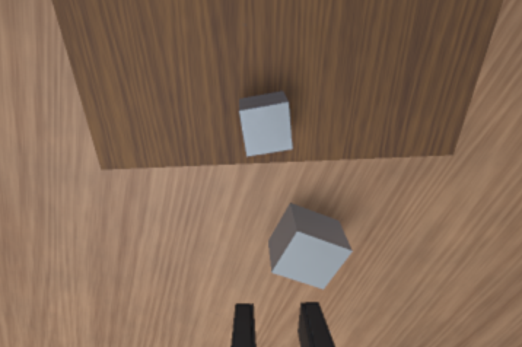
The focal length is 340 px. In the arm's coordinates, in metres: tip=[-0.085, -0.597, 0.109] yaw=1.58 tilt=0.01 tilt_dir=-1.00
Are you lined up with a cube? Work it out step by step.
Cube: pixel (266, 123)
Where the gripper would land: (254, 131)
Offset right in the image ≈ 0.008 m
Offset up in the image ≈ 0.006 m
Image right, in the arm's axes = (cos(yaw), sin(yaw)) = (cos(1.58), sin(1.58)) = (-0.009, 1.000)
Image up, in the arm's axes = (-sin(yaw), cos(yaw)) = (-1.000, -0.009)
Move = offset right · image right + offset up · image up = 0.008 · (-0.009, 1.000) + 0.006 · (-1.000, -0.009) = (-0.006, 0.008) m
Goal = tip + move = (-0.085, -0.597) + (-0.006, 0.008) = (-0.091, -0.589) m
Length of the move = √((-0.006)² + 0.008²) = 0.010 m
Lined up (within 0.02 m)? 0.010 < 0.02, so yes
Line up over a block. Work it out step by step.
Block: pixel (308, 247)
Where the gripper would land: (254, 131)
Offset right in the image ≈ 0.046 m
Offset up in the image ≈ -0.100 m
Image right, in the arm's axes = (cos(yaw), sin(yaw)) = (cos(1.58), sin(1.58)) = (-0.009, 1.000)
Image up, in the arm's axes = (-sin(yaw), cos(yaw)) = (-1.000, -0.009)
Move = offset right · image right + offset up · image up = 0.046 · (-0.009, 1.000) + (-0.100) · (-1.000, -0.009) = (0.100, 0.047) m
Goal = tip + move = (-0.085, -0.597) + (0.100, 0.047) = (0.015, -0.550) m
Length of the move = √(0.100² + 0.047²) = 0.110 m
Lined up to begin with (within 0.02 m)? 0.110 ≥ 0.02, so no
